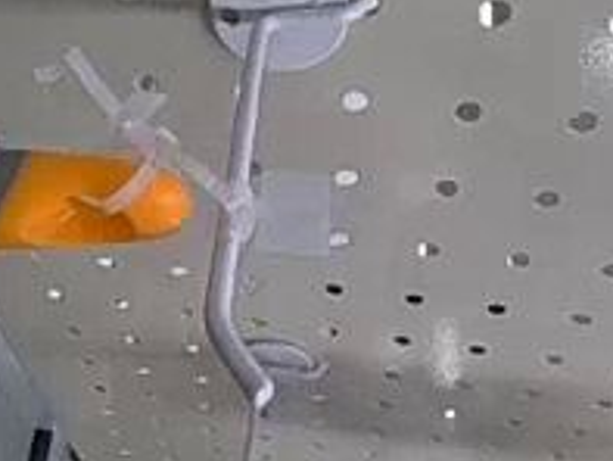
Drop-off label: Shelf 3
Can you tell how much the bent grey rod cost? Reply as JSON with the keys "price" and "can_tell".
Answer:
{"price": null, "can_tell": false}
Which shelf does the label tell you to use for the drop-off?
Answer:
The label says to use shelf 3.
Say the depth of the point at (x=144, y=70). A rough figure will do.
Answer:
approximately 0.18 metres
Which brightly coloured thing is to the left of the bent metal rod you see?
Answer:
The orange, round-ended object
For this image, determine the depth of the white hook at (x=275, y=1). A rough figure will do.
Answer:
approximately 0.16 metres
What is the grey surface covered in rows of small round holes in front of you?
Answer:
A pegboard
